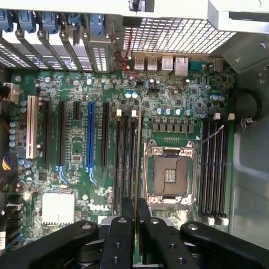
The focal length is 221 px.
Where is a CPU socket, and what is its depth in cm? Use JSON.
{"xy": [168, 173], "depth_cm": 31.8}
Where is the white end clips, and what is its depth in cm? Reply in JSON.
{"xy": [134, 113], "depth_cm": 29.8}
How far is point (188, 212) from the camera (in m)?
0.319
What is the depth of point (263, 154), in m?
0.263
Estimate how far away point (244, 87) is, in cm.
29.8
